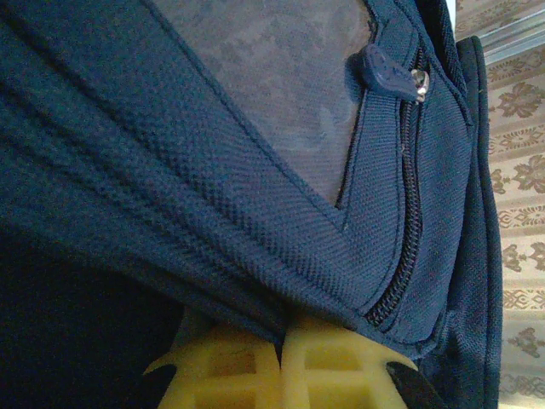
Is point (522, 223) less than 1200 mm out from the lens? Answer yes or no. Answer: Yes.
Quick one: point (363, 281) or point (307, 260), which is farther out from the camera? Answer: point (363, 281)
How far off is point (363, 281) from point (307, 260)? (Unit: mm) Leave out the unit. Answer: 33
